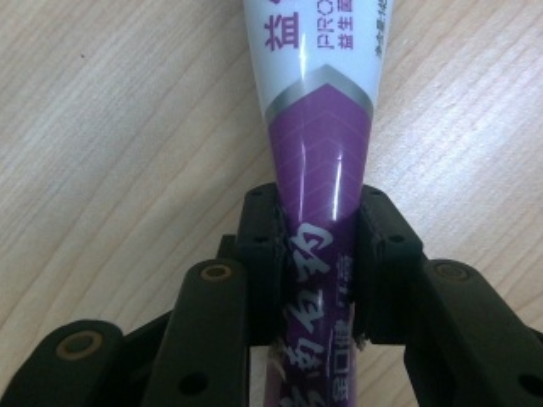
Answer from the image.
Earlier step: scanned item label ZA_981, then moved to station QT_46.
Q1. Tell me how far into the scene the point at (280, 24) sits, measured from the camera. Use mm. Just the number.
A1. 76

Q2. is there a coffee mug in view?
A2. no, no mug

Q3. Which object, the toothpaste tube located at (318, 109) or the point at (180, 112), has more distance to the camera?
A3. point at (180, 112)

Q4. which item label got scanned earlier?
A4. ZA_981

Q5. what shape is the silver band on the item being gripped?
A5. It's a chevron, like an upside-down V.

Q6. What's the camera's distance to the point at (9, 238) in mm? Just the number.
A6. 117

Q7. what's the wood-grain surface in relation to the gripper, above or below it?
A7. below the gripper

Q8. Are the camera and the point at (68, 102) less than 200 millimeters apart?
A8. Yes.

